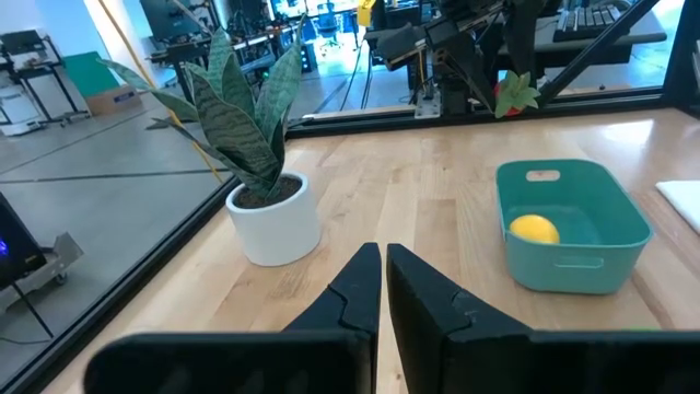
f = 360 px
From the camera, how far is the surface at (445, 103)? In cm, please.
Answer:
69.3 cm
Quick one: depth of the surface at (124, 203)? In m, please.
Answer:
2.683 m
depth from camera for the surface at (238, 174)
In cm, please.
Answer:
36.1 cm
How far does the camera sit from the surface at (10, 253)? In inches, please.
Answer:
67.7 in
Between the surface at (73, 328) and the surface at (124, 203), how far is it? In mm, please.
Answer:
2775 mm
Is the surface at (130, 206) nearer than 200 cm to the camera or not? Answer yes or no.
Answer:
No
